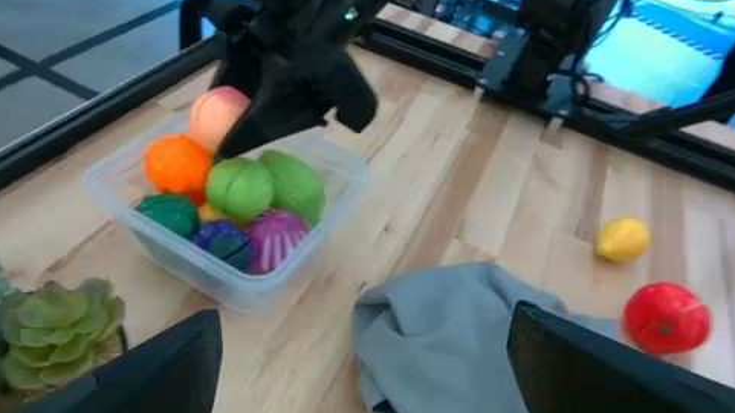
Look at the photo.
To reach where the yellow lemon near (625,236) sits, must the grey cloth near (442,399) move closer to the camera or farther from the camera?
farther
Is the yellow lemon near (625,236) too broad to fit between fingers with a 6.3 cm opening? (yes/no)
no
What horizontal direction, left or right, takes the yellow lemon near (625,236) to the ribbed orange toy fruit near (178,159) in this picture?
left
